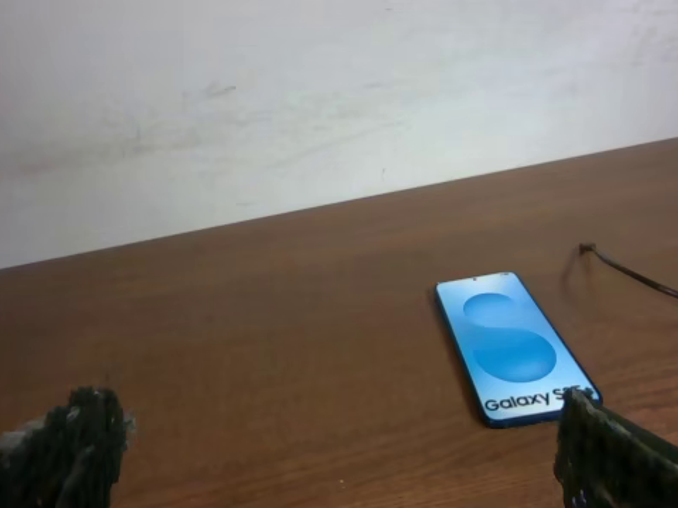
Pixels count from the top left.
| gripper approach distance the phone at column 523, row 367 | 18 centimetres. |
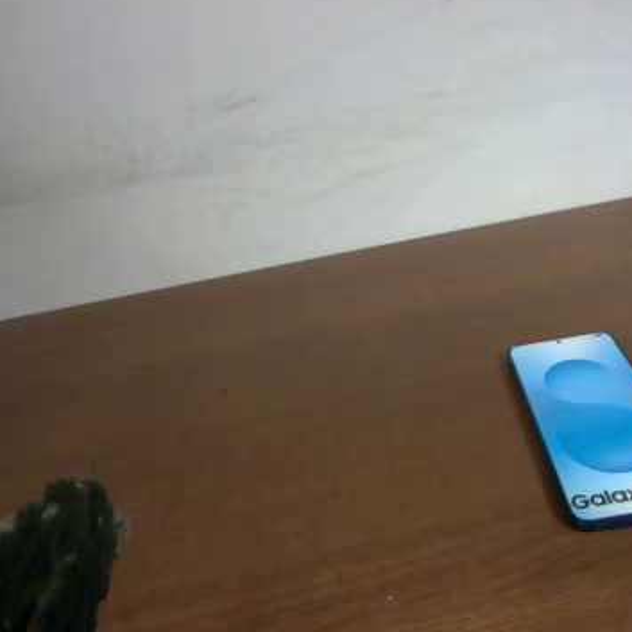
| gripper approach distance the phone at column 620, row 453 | 18 centimetres. |
